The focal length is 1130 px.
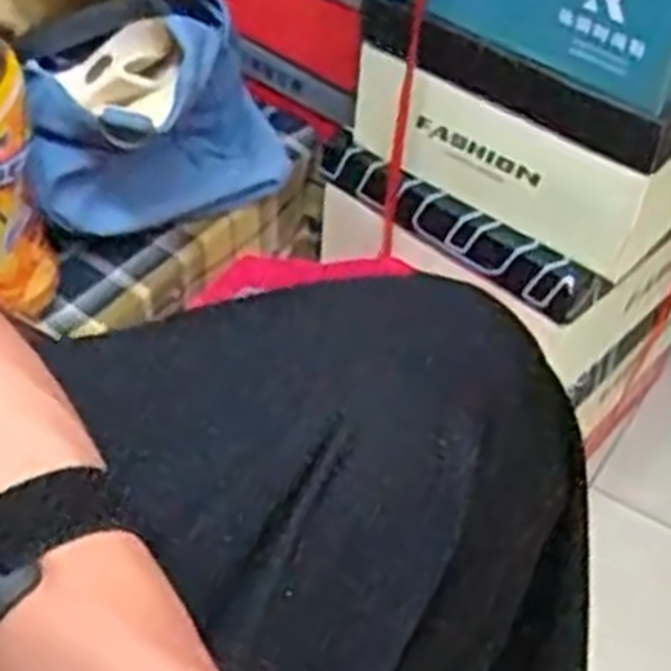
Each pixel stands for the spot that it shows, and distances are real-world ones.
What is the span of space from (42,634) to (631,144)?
469mm

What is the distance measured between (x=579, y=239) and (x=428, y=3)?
169 mm

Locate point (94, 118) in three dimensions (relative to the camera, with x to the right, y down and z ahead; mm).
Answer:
(-135, -122, 623)

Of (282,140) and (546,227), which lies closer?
(546,227)

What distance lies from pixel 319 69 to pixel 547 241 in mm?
265

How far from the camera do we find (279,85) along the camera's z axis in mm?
915

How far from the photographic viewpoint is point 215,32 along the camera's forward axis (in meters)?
0.68

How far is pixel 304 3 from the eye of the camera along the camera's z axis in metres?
0.85

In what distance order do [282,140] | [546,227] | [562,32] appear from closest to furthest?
[562,32]
[546,227]
[282,140]

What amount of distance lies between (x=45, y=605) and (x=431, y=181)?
51.3 cm

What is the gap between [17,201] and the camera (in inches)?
25.03

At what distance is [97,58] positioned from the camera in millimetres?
764

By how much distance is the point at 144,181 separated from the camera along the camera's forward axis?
2.512ft

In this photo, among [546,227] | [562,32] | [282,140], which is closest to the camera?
[562,32]

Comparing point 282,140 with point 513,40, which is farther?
point 282,140

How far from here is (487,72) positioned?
0.69 m

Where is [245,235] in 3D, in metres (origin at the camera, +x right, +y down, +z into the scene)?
(-0.064, -0.072, 0.805)

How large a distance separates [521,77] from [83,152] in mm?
264

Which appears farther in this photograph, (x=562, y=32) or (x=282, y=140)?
(x=282, y=140)

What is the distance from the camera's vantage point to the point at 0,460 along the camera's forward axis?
0.992 feet

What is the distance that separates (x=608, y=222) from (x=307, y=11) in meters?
0.32

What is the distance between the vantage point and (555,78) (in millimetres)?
654

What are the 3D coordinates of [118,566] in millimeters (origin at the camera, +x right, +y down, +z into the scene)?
(-57, 60, 297)
